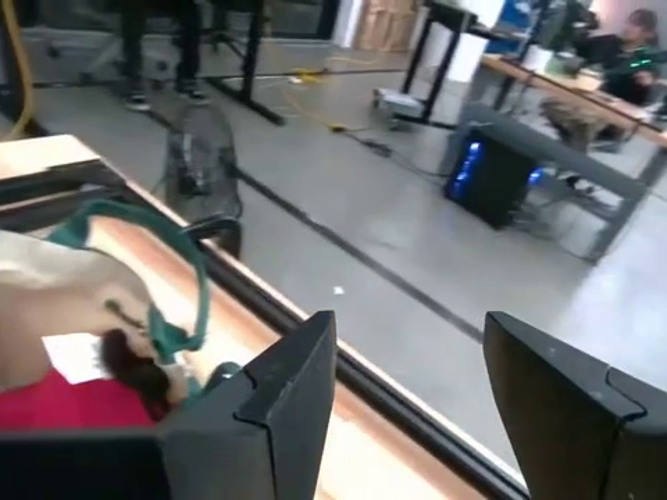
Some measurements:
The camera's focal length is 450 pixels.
The surface at (x=491, y=404) from the surface at (x=402, y=90), distance?
A) 3.01 m
B) 5.31 m
Answer:
A
Is it the surface at (x=491, y=404) or the surface at (x=455, y=334) that's closer to the camera?
A) the surface at (x=455, y=334)
B) the surface at (x=491, y=404)
Answer:
B
What's the distance to the surface at (x=413, y=215) from the camera position?
A) 2.60 m
B) 4.64 m
Answer:
A
